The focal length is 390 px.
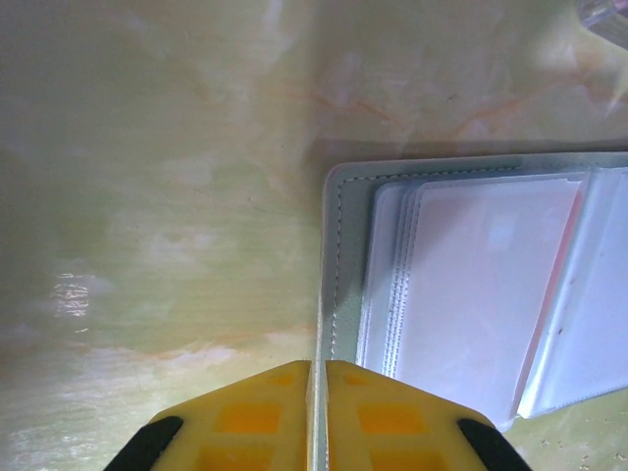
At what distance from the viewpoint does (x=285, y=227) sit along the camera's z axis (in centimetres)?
9.4

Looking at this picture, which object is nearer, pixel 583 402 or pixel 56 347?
pixel 56 347

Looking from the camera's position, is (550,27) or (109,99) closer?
(109,99)

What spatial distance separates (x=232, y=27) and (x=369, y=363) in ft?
0.306

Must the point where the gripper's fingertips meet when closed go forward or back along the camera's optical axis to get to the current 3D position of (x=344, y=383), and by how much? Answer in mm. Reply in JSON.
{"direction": "back", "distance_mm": 18}

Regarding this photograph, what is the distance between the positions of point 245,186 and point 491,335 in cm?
9.2

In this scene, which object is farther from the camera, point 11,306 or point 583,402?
point 583,402

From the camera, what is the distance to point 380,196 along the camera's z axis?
0.315 feet

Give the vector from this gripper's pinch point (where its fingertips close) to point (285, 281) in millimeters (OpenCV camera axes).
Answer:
(-9, -18, 4)

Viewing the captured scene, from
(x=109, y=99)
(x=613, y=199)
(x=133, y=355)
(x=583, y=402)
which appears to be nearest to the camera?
(x=109, y=99)

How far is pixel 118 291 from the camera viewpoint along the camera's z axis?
87 mm

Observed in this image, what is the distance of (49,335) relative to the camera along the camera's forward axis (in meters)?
0.085

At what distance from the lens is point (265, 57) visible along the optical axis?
79mm

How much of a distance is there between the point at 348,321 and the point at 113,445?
0.071 meters

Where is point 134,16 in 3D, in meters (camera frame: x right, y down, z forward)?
(-0.033, -0.040, 0.069)

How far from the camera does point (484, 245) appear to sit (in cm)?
10.9

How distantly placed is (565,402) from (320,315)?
12.0cm

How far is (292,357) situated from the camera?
0.109m

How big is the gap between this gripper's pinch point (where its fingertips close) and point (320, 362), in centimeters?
1.8

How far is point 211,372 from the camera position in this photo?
102 mm

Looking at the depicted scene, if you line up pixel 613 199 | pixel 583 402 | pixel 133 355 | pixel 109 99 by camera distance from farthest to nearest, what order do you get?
pixel 583 402 → pixel 613 199 → pixel 133 355 → pixel 109 99

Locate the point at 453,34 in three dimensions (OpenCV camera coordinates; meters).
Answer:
(0.033, -0.047, 0.090)

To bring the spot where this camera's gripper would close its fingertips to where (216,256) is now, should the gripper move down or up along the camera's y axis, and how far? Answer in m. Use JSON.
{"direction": "up", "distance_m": 0.025}

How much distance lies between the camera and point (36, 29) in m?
0.066

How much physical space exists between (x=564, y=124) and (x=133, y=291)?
124 mm

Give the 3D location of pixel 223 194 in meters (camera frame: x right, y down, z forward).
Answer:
(-0.020, -0.009, 0.086)

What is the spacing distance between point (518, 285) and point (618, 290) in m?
0.051
